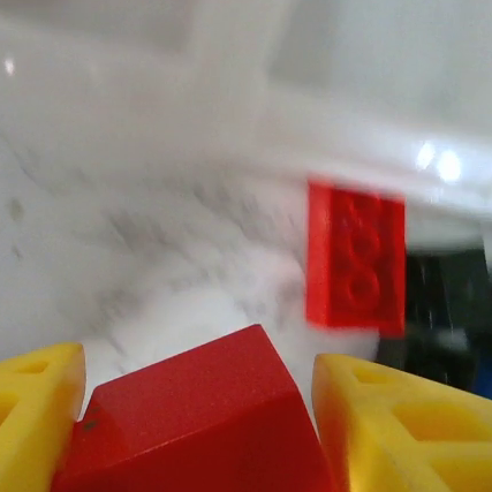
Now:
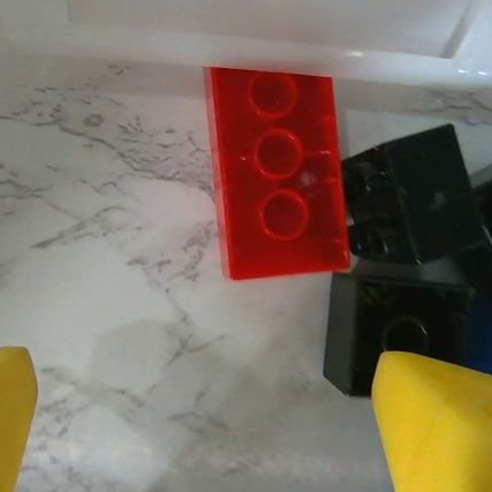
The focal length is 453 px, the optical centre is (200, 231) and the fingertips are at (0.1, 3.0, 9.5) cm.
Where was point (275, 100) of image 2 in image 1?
[367, 214]
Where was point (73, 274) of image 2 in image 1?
[192, 308]
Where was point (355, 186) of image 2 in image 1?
[413, 276]
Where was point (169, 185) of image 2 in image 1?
[271, 252]
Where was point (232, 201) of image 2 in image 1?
[330, 275]
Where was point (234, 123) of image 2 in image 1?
[339, 226]
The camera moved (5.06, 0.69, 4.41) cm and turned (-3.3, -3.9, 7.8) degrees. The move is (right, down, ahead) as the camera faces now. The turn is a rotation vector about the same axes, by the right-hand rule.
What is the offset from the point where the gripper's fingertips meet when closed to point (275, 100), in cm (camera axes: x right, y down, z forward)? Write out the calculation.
In image 1: (367, 214)
Lens distortion: small
With the camera's turn undone = (367, 214) rotated by (3.3, 3.9, -7.8) degrees = (398, 162)
Parallax in x = 398 - 275 = 123 px
Pixels from centre = 398 - 200 = 198 px
Depth = (focal length × move right - pixels from centre × move ahead) / parallax = (453 × 5.06 - 198 × 4.41) / 123 = (2292.18 - 873.18) / 123 = 1419 / 123 = 11.5 cm
Right of the camera = (x - centre x) × depth / focal length = (275 - 200) × 11.5 / 453 = 1.9 cm
Down from the camera = (y - centre y) × depth / focal length = (100 - 231) × 11.5 / 453 = -3.3 cm
Offset = (right, down, depth) - fingertips = (1.9, -3.3, 11.5) - (0.1, 3.0, 9.5) = (1.8, -6.3, 2.0) cm
Would closing now pinch that exact spot? no
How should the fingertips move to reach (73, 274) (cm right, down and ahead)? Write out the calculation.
In image 1: (192, 308)
Lens distortion: small
With the camera's turn undone = (192, 308) rotated by (3.3, 3.9, -7.8) degrees = (231, 280)
Parallax in x = 231 - 73 = 158 px
Pixels from centre = 231 - 200 = 31 px
Depth = (focal length × move right - pixels from centre × move ahead) / parallax = (453 × 5.06 - 31 × 4.41) / 158 = (2292.18 - 136.71) / 158 = 2155.47 / 158 = 13.6 cm
Right of the camera = (x - centre x) × depth / focal length = (73 - 200) × 13.6 / 453 = -3.8 cm
Down from the camera = (y - centre y) × depth / focal length = (274 - 231) × 13.6 / 453 = 1.3 cm
Offset = (right, down, depth) - fingertips = (-3.8, 1.3, 13.6) - (0.1, 3.0, 9.5) = (-3.9, -1.7, 4.1) cm
Would closing now pinch that exact spot? no
